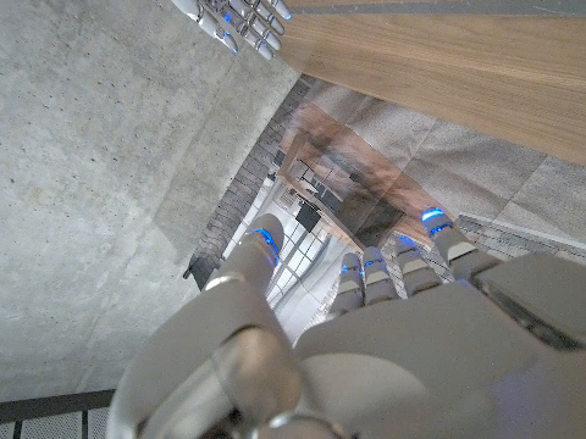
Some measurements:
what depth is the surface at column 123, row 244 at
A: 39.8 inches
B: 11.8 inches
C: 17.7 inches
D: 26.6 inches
A
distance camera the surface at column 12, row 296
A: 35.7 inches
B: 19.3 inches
A
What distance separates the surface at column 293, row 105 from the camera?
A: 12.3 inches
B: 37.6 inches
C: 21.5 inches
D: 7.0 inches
B
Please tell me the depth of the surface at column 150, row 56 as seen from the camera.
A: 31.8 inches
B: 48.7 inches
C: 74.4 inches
A
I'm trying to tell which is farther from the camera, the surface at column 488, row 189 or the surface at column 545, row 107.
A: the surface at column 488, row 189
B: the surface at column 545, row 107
A
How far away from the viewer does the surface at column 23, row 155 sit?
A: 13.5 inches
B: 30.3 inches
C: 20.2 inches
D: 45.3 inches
B
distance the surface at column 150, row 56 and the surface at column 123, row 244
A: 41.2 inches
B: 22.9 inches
B
